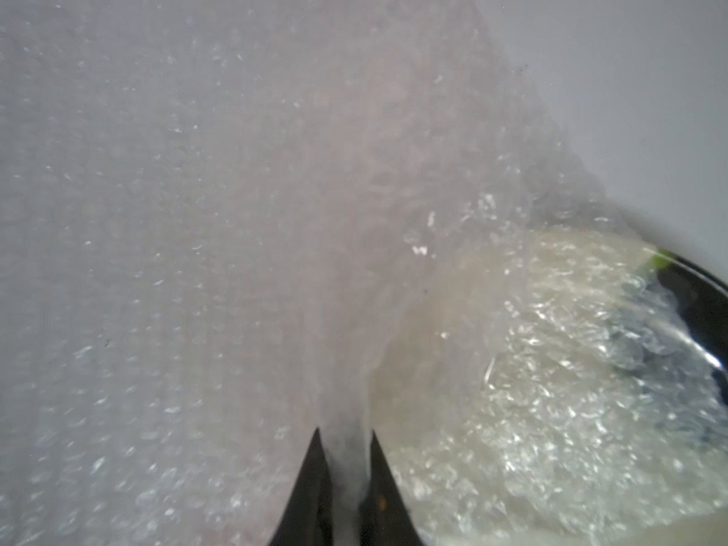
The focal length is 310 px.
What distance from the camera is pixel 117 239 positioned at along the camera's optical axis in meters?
0.119

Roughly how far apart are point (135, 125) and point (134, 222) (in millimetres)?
40

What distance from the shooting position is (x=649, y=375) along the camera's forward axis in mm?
111

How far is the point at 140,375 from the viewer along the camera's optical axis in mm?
112

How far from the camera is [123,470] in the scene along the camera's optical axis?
4.25 inches

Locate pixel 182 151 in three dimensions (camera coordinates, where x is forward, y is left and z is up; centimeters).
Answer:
(12.3, 7.7, 4.8)

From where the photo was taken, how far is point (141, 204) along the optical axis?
12.0cm

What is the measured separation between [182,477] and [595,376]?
0.499ft

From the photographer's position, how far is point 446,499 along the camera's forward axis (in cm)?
11.1

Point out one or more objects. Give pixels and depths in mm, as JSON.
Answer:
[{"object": "bubble wrap", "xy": [144, 236], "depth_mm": 119}]

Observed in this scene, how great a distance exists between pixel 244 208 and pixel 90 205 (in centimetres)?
6.7

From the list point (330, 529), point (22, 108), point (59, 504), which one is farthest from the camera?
point (22, 108)

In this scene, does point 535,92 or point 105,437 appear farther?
point 535,92

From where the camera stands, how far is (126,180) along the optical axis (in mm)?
121

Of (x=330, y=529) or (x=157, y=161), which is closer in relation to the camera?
(x=330, y=529)

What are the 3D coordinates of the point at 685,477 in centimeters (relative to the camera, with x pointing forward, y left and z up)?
(10.7, -10.3, -6.2)

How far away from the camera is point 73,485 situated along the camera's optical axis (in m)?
0.107

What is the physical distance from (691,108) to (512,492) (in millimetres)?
157
